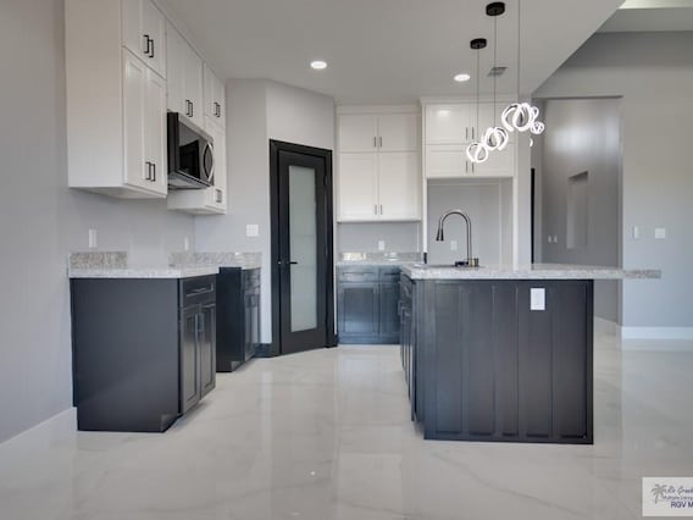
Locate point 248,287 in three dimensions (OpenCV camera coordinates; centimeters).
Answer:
(-89, 25, 419)

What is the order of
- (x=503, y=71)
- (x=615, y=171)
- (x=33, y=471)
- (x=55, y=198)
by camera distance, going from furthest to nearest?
(x=615, y=171) > (x=503, y=71) > (x=55, y=198) > (x=33, y=471)

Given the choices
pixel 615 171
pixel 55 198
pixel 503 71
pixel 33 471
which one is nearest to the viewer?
pixel 33 471

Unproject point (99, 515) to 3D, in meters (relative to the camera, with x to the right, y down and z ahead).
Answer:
(-0.96, 0.99, 1.80)

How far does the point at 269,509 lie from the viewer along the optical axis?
1.83m

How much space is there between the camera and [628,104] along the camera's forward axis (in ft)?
16.9

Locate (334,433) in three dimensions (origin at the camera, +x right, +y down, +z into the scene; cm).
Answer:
(-7, 98, 263)

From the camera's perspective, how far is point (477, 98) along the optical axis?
518 cm

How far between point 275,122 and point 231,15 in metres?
1.37

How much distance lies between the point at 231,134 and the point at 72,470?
3.31m

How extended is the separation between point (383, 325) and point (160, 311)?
9.54 ft

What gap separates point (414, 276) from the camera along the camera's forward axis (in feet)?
8.33

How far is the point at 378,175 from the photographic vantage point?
545cm

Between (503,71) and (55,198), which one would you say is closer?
(55,198)

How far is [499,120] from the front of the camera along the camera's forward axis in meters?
5.17

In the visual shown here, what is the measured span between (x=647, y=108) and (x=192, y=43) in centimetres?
477

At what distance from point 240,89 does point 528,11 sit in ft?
8.85

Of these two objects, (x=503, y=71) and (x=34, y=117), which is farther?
(x=503, y=71)

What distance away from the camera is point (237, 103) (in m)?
4.63

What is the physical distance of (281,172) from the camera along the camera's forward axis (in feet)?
15.5

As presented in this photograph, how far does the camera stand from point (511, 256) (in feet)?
17.5

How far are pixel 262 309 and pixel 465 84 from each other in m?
3.11

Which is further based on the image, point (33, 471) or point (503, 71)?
point (503, 71)
